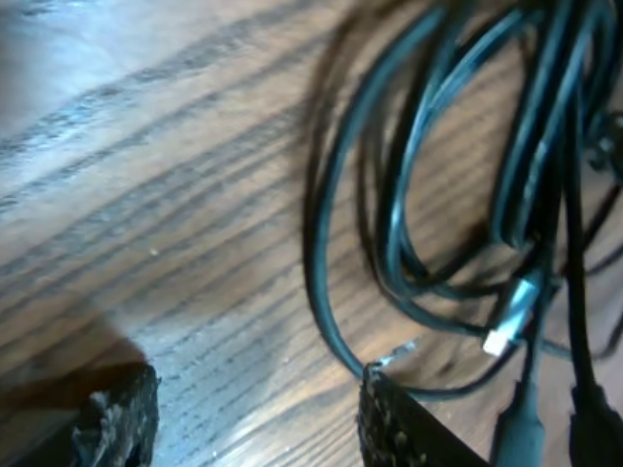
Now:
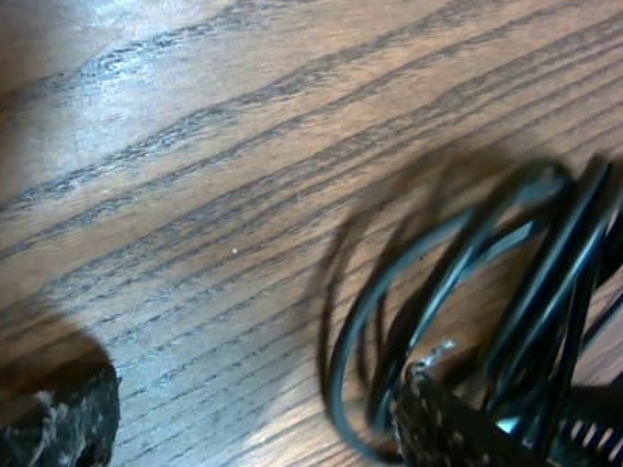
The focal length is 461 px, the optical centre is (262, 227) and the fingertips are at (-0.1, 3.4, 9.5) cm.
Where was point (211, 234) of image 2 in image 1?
[121, 235]
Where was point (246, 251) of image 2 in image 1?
[169, 251]
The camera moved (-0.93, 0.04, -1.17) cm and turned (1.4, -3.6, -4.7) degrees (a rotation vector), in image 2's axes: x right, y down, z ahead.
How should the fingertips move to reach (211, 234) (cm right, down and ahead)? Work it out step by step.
Same point in image 1: (121, 235)
Lens distortion: small
Corrected for the turn = (121, 235) rotated by (-1.4, 3.6, 4.7) degrees = (151, 236)
Disparity in x = 151 − 211 = -60 px
Pixels from centre = 151 − 262 = -111 px
Depth = (focal length × move right − pixels from centre × move ahead) ÷ disparity = (461 × (-0.93) − (-111) × (-1.17)) ÷ (-60) = (-428.73 − 129.87) ÷ (-60) = -558.6 ÷ (-60) = 9.3 cm
Right of the camera = (x − centre x) × depth ÷ focal length = (211 − 262) × 9.3 ÷ 461 = -1.0 cm
Down from the camera = (y − centre y) × depth ÷ focal length = (234 − 227) × 9.3 ÷ 461 = 0.1 cm
From the fingertips = (right, down, depth) − fingertips = (-1.0, 0.1, 9.3) − (-0.1, 3.4, 9.5) = (-0.9, -3.3, -0.2) cm
Between the fingers? no
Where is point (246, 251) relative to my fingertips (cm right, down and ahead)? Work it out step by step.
Same point in image 1: (169, 251)
Lens distortion: small
Corrected for the turn = (169, 251) rotated by (-1.4, 3.6, 4.7) degrees = (197, 256)
Disparity in x = 197 − 246 = -49 px
Pixels from centre = 197 − 262 = -65 px
Depth = (focal length × move right − pixels from centre × move ahead) ÷ disparity = (461 × (-0.93) − (-65) × (-1.17)) ÷ (-49) = (-428.73 − 76.05) ÷ (-49) = -504.78 ÷ (-49) = 10.3 cm
Right of the camera = (x − centre x) × depth ÷ focal length = (246 − 262) × 10.3 ÷ 461 = -0.4 cm
Down from the camera = (y − centre y) × depth ÷ focal length = (251 − 227) × 10.3 ÷ 461 = 0.5 cm
From the fingertips = (right, down, depth) − fingertips = (-0.4, 0.5, 10.3) − (-0.1, 3.4, 9.5) = (-0.3, -2.9, 0.8) cm
Between the fingers? no
